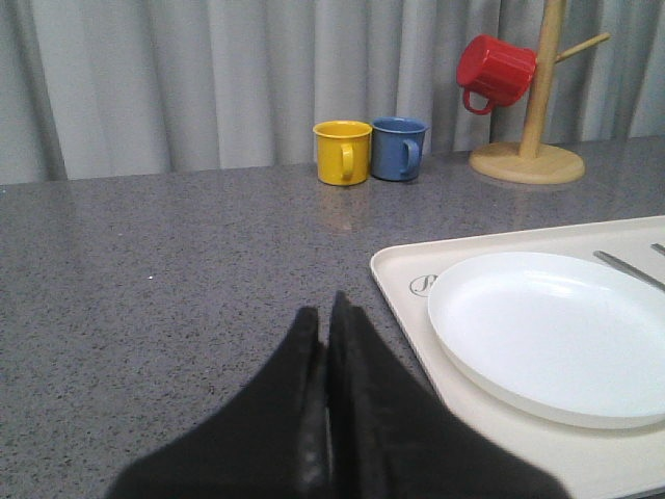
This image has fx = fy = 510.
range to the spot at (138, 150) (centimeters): 68.7
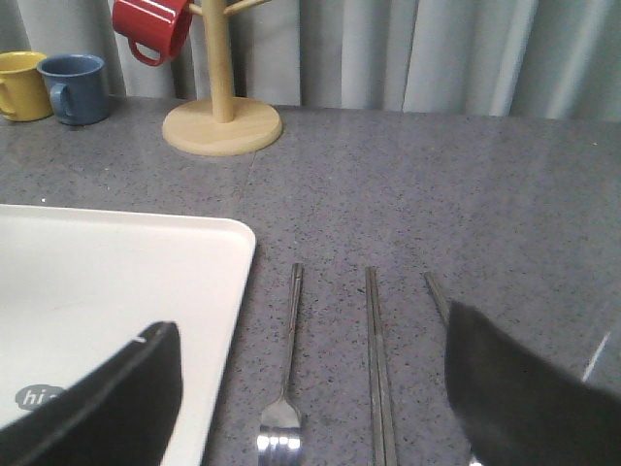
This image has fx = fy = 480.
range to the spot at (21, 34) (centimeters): 66.1
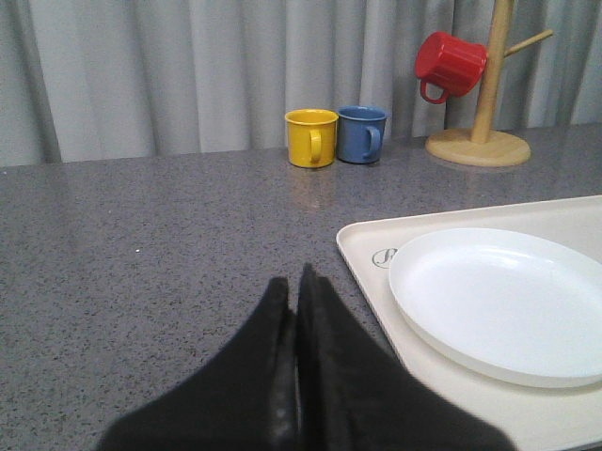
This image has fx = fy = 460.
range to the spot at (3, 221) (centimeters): 51.9
